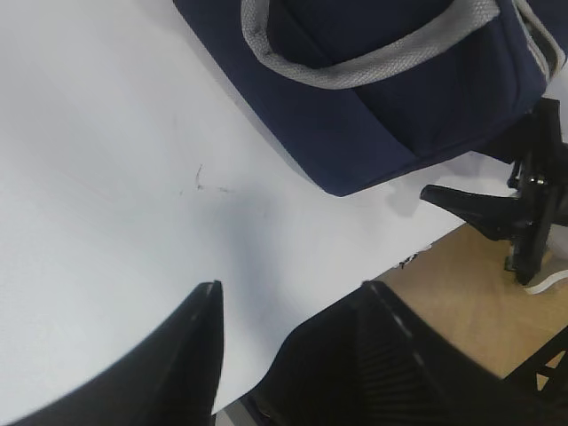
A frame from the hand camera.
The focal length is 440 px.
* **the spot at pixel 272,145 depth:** 0.40m
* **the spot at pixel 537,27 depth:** 0.25m
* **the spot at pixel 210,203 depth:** 0.38m
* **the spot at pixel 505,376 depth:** 0.59m
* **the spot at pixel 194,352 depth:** 0.09m
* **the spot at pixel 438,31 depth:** 0.20m
